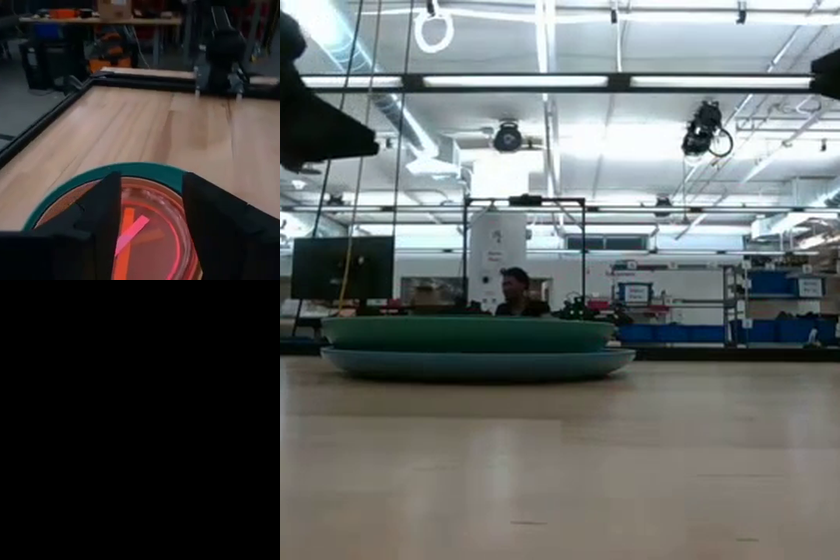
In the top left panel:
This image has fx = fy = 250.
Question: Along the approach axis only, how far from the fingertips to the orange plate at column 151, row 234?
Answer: Around 13.7 centimetres

